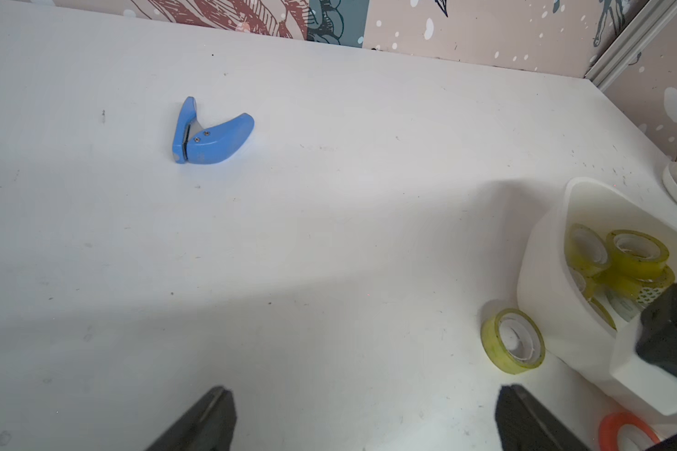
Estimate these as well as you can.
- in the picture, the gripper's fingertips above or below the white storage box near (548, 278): below
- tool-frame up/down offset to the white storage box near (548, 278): 5 cm down
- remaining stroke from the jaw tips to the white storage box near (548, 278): 13 cm
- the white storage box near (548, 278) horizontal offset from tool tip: 14 cm right
